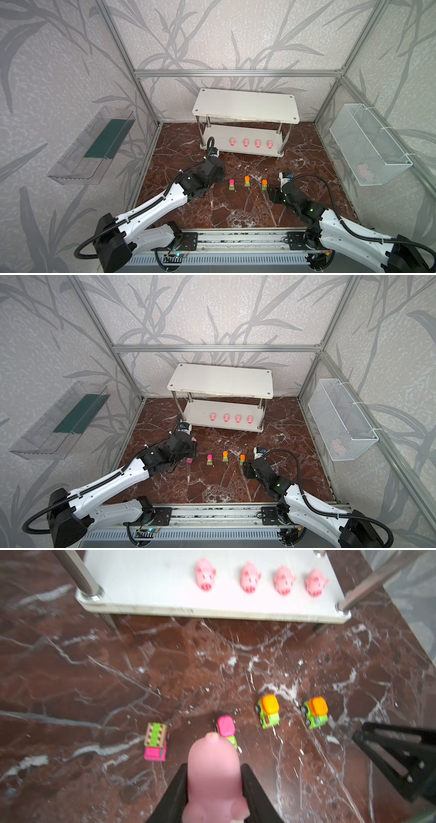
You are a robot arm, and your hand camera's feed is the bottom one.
depth diff point <376, 719> - the shelf near <141, 578>: 7.4 cm
point <220, 695> range from camera: 28.7 cm
spatial distance the shelf near <141, 578> to point <279, 659>: 29.6 cm
Euclidean distance point <220, 695> to point <353, 594>: 30.9 cm
camera depth of point <381, 605>: 45.6 cm
